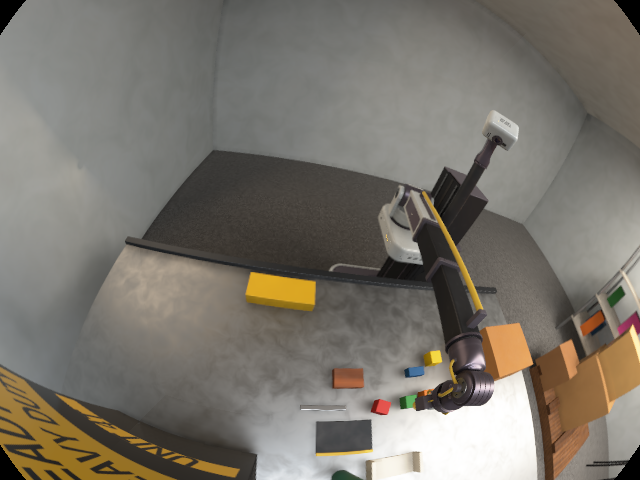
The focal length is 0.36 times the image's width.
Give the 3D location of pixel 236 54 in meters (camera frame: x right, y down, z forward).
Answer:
(-1.089, -2.419, 2.155)

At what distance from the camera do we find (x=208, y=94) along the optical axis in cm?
239.5

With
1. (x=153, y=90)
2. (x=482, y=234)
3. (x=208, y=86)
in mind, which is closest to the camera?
(x=153, y=90)

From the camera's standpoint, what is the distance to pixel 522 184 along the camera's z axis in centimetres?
331.9

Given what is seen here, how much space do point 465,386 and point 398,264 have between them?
44.19 inches

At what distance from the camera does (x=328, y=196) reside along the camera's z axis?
278.7 cm

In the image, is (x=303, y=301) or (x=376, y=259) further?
(x=376, y=259)

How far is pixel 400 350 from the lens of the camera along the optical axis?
2.238 feet

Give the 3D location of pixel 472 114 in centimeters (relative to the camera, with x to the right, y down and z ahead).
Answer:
(233.2, -191.9, 258.6)

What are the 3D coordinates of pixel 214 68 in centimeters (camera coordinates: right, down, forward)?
(-142.7, -232.0, 225.4)

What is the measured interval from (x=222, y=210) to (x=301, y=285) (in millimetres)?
1832

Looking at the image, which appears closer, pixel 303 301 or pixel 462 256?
pixel 303 301

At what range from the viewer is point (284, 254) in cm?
200.0

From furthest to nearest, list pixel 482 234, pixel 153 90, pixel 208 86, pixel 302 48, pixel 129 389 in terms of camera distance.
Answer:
pixel 482 234, pixel 208 86, pixel 302 48, pixel 153 90, pixel 129 389

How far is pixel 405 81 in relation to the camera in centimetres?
240.6

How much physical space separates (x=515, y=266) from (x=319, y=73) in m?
4.055

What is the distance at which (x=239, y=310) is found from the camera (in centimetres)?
67.8

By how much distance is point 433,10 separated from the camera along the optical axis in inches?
62.70

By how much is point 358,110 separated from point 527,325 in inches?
143.34

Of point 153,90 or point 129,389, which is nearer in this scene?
point 129,389

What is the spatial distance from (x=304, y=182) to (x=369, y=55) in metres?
1.933

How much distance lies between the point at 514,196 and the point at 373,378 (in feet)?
16.732

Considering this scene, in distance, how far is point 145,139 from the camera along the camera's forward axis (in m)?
1.474
